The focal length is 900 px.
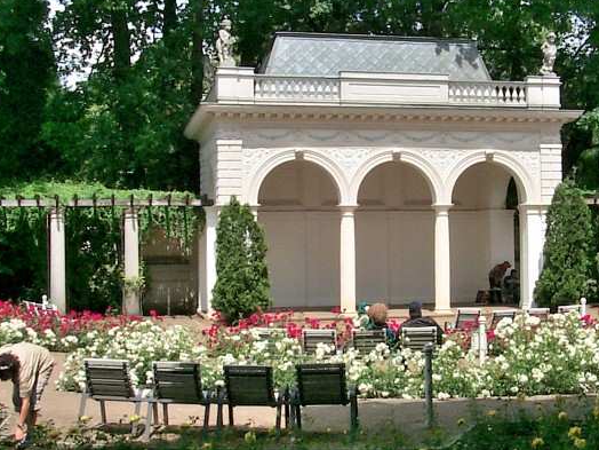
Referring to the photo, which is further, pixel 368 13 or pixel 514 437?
pixel 368 13

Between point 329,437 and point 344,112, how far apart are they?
1486 cm

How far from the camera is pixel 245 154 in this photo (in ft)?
79.0

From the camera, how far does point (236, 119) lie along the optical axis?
23.9m

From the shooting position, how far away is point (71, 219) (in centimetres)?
2578

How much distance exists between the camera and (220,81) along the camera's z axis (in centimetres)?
2360

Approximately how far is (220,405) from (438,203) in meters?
15.1

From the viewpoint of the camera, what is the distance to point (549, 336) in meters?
13.9

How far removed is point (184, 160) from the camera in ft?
97.8

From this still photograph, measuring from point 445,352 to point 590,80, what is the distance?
1980 cm

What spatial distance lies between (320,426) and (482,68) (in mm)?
17954

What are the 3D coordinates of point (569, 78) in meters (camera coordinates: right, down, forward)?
(9.71, -5.26, 31.91)

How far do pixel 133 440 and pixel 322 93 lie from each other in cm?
1557

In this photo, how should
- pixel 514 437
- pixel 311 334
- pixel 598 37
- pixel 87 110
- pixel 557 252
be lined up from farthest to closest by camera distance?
1. pixel 87 110
2. pixel 557 252
3. pixel 311 334
4. pixel 598 37
5. pixel 514 437

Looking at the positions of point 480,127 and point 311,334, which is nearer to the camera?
point 311,334

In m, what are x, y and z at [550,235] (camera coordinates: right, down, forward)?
(6.97, 0.28, 24.67)

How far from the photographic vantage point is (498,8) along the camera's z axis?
522 inches

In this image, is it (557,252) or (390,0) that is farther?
(390,0)

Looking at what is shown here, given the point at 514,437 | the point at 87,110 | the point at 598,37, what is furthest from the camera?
the point at 87,110

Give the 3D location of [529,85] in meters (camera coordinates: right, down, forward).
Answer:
(6.51, -3.95, 25.17)

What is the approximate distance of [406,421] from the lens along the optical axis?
11.1 meters

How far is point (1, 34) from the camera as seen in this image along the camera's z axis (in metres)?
27.4

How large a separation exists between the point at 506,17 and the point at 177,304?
17.9 metres
